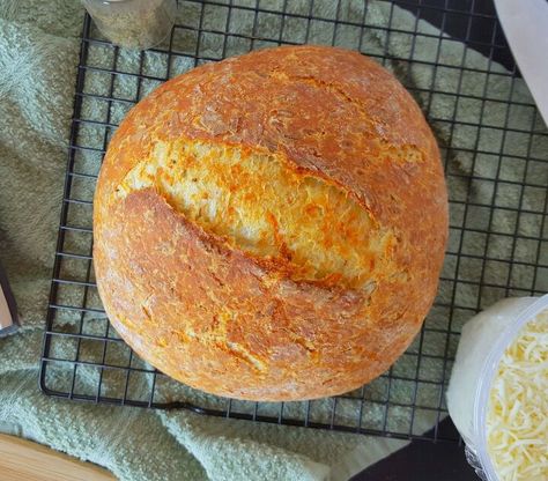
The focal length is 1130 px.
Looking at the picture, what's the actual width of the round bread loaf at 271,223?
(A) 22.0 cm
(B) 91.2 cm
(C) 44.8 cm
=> A
